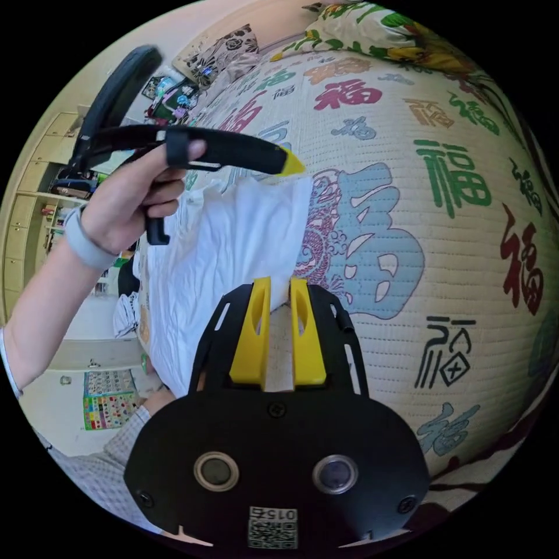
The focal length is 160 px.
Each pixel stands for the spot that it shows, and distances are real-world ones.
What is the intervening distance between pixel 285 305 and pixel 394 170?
0.238 meters

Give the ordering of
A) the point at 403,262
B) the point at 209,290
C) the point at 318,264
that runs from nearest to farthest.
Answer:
the point at 403,262 < the point at 318,264 < the point at 209,290

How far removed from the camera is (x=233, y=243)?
0.273 meters

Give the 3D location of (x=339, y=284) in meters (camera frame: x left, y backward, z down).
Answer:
(-0.070, -0.186, 0.001)

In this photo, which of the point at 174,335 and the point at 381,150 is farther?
the point at 174,335

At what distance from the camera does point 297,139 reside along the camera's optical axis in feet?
0.757

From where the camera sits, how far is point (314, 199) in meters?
0.208

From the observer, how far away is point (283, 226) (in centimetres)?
22.8

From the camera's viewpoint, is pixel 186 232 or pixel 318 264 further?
pixel 186 232

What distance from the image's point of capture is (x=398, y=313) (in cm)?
15.1

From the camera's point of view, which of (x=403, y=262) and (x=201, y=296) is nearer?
(x=403, y=262)

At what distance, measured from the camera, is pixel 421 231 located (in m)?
0.140

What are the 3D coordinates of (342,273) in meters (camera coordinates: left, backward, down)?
(-0.072, -0.186, -0.012)

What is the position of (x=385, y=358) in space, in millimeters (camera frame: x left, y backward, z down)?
(-119, -152, 85)

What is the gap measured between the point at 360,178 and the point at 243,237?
0.197 metres

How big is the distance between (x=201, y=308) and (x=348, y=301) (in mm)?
288

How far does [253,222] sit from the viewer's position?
249 mm

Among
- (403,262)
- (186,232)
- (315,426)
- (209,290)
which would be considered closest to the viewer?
(315,426)

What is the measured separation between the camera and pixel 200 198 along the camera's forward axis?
366mm

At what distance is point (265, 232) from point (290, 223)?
0.043 m

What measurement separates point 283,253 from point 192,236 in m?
0.275

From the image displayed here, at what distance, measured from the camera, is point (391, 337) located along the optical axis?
0.152 meters

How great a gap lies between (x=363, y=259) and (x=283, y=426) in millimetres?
179
